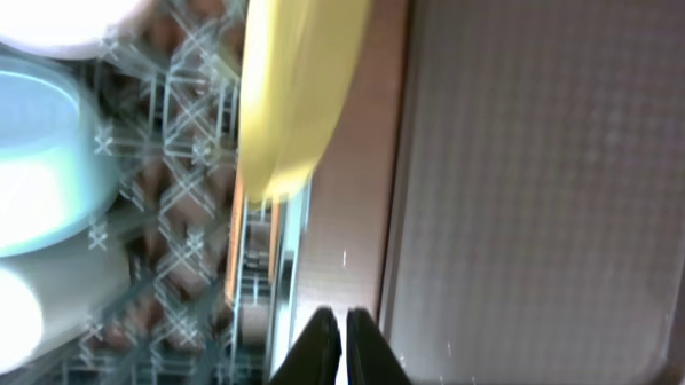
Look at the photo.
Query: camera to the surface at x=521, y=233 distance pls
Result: 0.330 m
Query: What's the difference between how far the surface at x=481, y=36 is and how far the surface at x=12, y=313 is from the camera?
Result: 0.120 m
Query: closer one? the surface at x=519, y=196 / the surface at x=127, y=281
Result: The surface at x=127, y=281
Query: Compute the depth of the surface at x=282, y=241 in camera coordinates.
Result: 0.217 m
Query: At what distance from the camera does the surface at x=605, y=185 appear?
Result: 0.334 m
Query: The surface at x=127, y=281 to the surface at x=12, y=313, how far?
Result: 0.079 m
